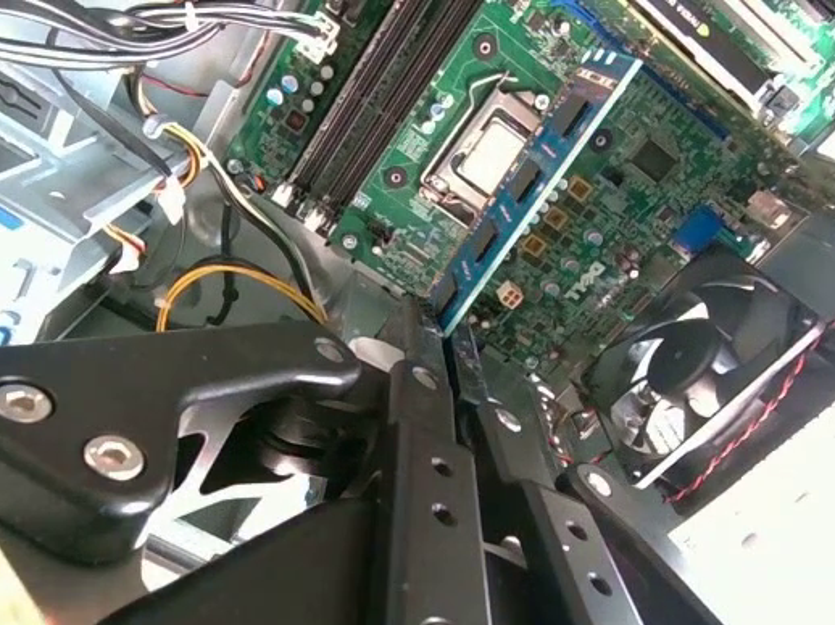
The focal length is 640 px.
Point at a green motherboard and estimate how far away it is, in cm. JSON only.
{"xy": [679, 153], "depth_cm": 32.6}
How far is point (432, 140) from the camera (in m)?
0.327
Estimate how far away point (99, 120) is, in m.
0.264
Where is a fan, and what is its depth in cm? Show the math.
Pixel: (687, 374)
Edge pixels: (617, 450), (773, 284)
Span in the image = sqrt((773 - 617)^2 + (450 - 284)^2) = 228 px
Physical span ≈ 9.2 cm
Depth = focal length * physical span / span in the image = 640 * 9.2 / 228 = 25.8 cm
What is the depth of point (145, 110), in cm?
29.8
